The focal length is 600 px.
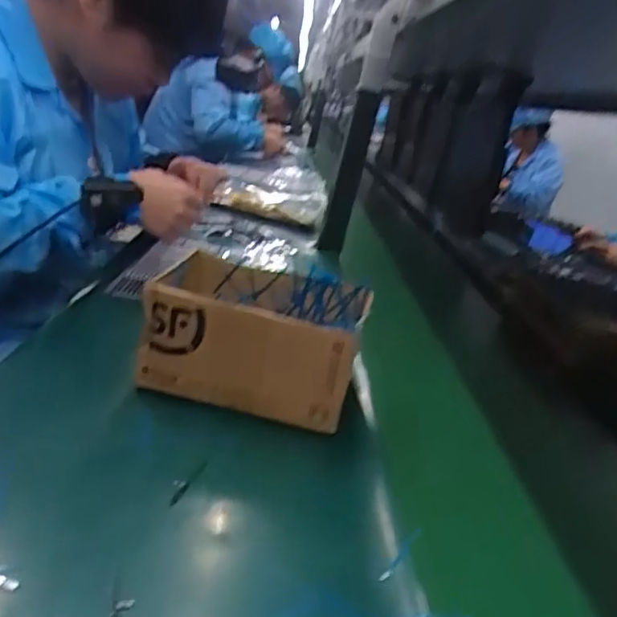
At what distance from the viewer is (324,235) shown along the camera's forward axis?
3.879ft

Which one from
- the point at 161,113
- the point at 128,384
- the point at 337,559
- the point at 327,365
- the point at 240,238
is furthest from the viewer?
the point at 161,113

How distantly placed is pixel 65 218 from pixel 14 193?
5.9 cm

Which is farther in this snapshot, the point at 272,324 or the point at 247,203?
the point at 247,203

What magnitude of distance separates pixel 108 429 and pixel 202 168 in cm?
49.3

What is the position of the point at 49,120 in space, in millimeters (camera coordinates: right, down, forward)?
(-341, -247, 792)

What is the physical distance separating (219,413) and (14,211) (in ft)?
1.14

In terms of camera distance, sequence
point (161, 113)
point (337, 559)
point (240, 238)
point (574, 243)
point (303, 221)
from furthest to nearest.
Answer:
point (161, 113)
point (574, 243)
point (303, 221)
point (240, 238)
point (337, 559)

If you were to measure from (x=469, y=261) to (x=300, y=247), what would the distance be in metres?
0.59

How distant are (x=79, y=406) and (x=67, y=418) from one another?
17mm

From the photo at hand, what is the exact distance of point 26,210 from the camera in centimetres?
68.7

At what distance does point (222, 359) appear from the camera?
0.54 meters

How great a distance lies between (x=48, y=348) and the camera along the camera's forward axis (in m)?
0.62

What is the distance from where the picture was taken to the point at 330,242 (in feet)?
3.81

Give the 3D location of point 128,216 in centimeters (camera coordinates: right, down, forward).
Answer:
(-23.3, -11.9, 77.6)

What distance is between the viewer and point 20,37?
0.72 metres

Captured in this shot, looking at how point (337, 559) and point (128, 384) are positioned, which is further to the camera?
point (128, 384)

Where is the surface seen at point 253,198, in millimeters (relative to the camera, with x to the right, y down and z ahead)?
(-136, -271, 1483)

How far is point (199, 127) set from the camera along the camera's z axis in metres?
2.71

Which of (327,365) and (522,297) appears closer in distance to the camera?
(327,365)

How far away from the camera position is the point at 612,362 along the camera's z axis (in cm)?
94.4

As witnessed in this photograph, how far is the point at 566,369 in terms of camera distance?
0.97 meters

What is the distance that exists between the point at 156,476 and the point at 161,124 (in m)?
2.48
